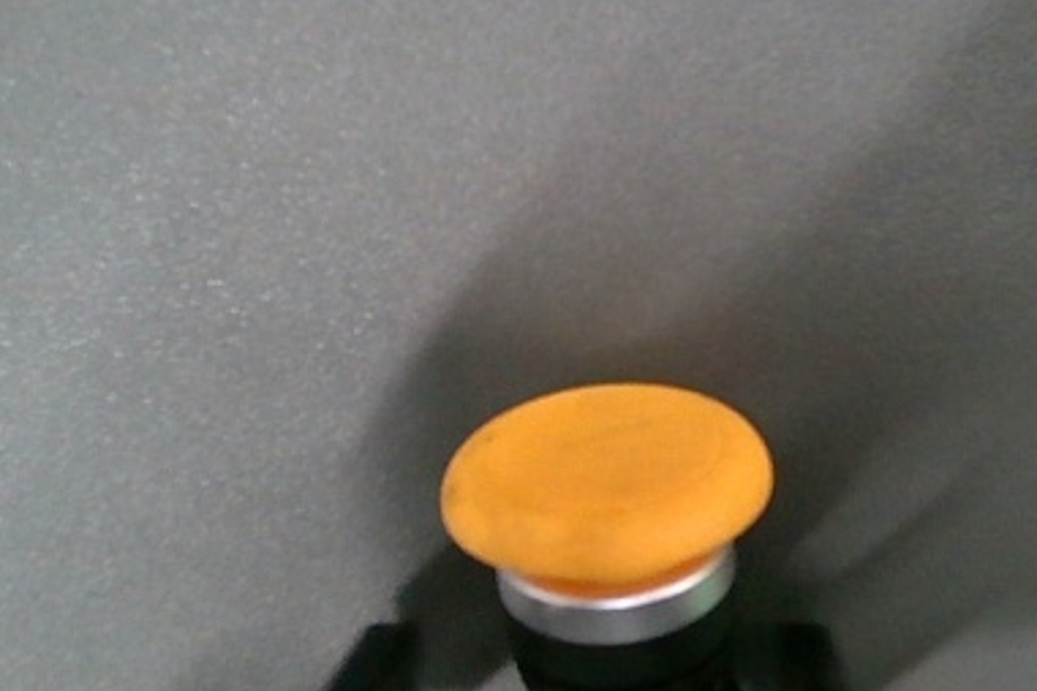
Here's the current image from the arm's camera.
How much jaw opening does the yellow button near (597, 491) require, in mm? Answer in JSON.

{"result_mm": 39}

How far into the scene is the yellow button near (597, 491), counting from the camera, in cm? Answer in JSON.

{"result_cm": 11.9}

